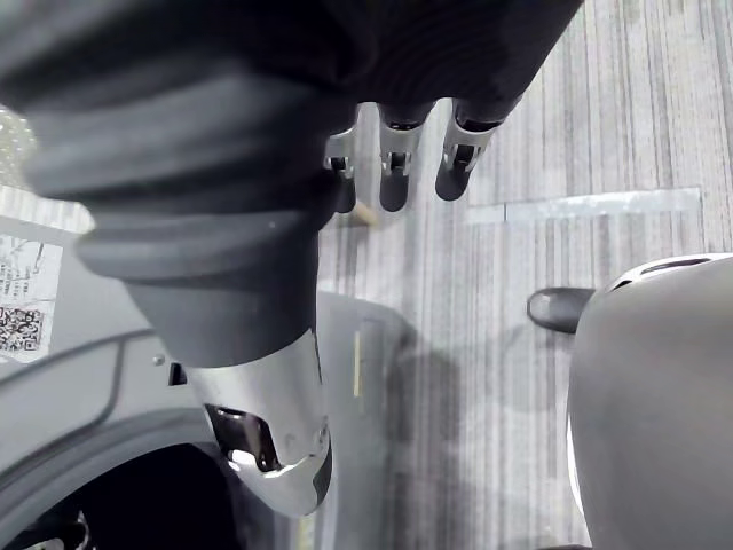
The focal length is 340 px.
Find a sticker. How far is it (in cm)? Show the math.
Location: (29, 262)
Edges: (31, 241), (31, 361)
Span in the image = 361 − 241 = 120 px
Actual span ≈ 6.3 cm
Distance from the camera = focal length × actual span ÷ span in the image = 340 × 6.3 ÷ 120 = 17.9 cm
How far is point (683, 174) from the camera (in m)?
0.490
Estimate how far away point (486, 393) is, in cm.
55.8
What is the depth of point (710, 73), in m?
0.487
